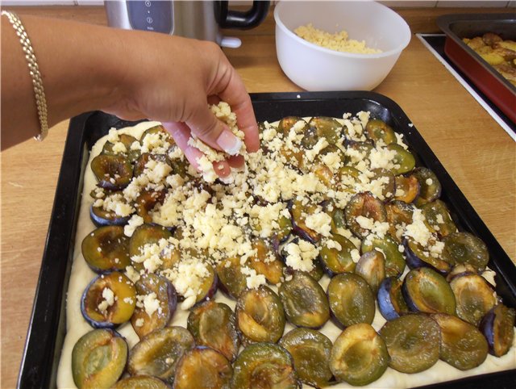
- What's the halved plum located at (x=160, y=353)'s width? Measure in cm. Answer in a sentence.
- A grasp on the halved plum located at (x=160, y=353) requires a jaw opening of about 3.1 centimetres.
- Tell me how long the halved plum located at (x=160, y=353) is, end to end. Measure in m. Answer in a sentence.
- Lengthwise, the halved plum located at (x=160, y=353) comes in at around 0.046 metres.
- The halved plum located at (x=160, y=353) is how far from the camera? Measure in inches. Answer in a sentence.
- From the viewpoint of this photo, the halved plum located at (x=160, y=353) is 15.5 inches away.
